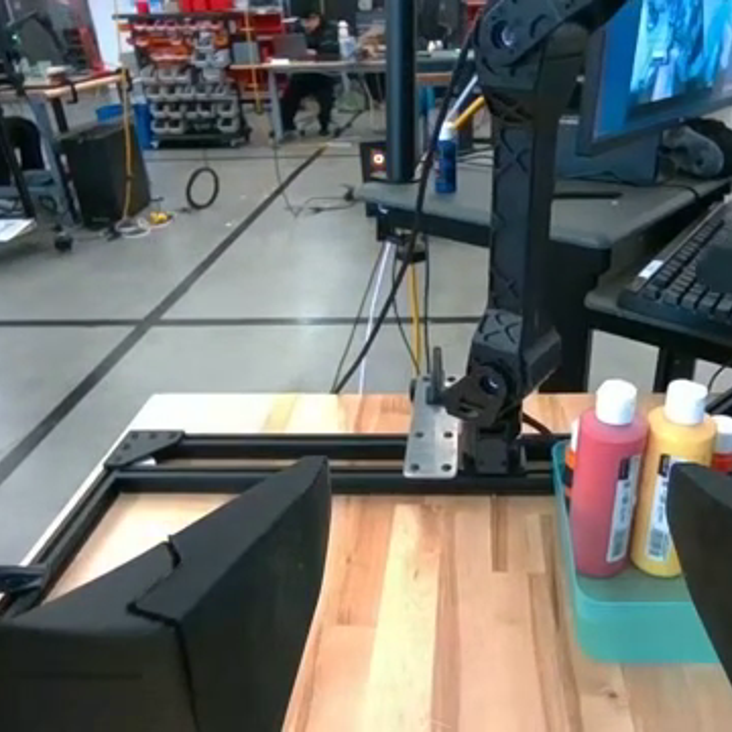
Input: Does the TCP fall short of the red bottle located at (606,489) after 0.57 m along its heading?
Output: nope
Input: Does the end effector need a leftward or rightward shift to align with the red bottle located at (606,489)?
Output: I'd say right.
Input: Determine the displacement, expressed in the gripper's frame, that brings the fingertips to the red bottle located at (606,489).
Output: Go 0.111 m right, 0.190 m down and 0.330 m forward.
